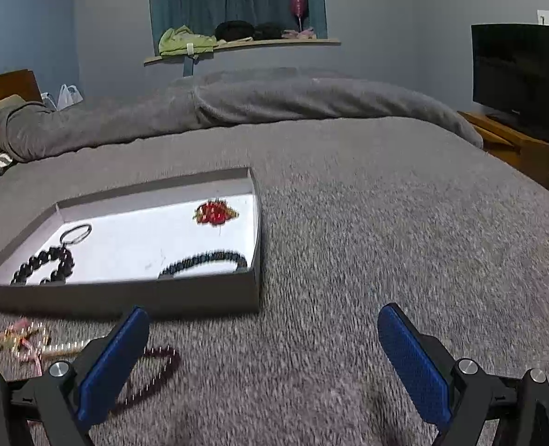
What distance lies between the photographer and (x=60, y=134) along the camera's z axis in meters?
0.810

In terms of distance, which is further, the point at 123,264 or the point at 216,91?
the point at 216,91

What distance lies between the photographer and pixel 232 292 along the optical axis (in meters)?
0.173

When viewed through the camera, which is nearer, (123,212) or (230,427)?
(230,427)

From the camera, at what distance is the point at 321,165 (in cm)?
41.4

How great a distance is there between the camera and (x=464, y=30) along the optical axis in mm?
1213

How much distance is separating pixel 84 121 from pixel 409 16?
98.17 inches

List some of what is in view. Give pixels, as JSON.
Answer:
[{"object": "television", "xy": [524, 78]}, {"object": "dark bead strand", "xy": [152, 371]}, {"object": "window ledge", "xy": [240, 43]}, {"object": "large black bead bracelet", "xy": [43, 266]}, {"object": "dark blue bead bracelet", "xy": [203, 260]}, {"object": "thin silver ring bracelet", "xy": [75, 233]}]

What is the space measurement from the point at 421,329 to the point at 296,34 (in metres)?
2.685

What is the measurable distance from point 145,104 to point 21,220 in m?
0.573

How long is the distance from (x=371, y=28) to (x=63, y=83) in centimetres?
255.9

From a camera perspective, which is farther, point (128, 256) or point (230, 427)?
point (128, 256)

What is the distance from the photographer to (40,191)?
0.500 metres

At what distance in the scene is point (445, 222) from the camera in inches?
9.54

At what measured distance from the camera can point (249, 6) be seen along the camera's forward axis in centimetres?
221.5

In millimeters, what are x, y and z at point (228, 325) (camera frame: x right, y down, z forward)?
(-29, 66, 174)

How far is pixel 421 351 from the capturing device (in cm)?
7.5

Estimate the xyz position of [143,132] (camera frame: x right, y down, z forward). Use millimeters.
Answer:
(-389, -273, 764)
